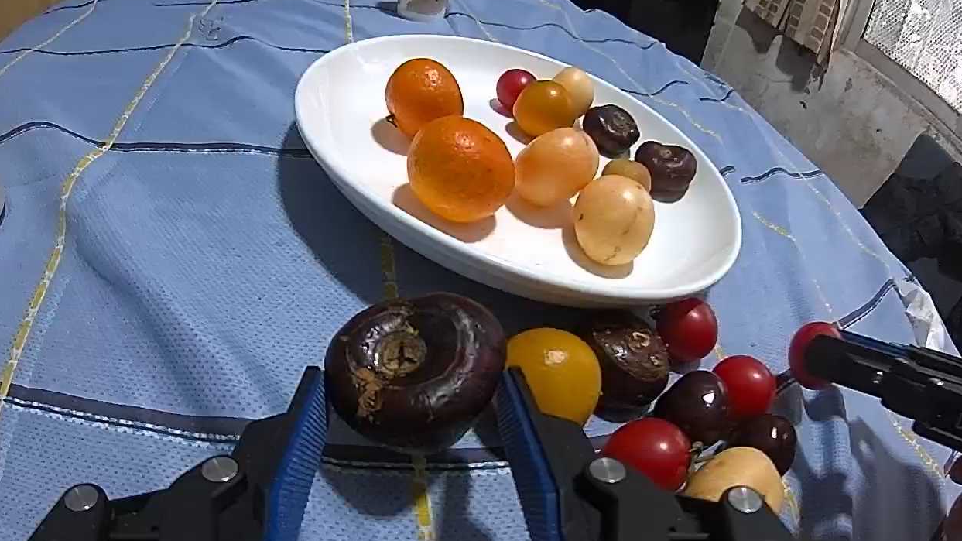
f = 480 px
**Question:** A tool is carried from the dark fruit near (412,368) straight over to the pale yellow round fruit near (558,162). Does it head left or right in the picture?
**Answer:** Right.

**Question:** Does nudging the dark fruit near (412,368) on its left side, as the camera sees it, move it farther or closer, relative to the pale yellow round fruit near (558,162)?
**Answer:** Closer.

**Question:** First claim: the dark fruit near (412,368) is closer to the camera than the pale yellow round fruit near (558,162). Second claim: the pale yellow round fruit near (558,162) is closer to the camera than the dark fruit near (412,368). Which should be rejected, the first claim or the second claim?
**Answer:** The second claim.

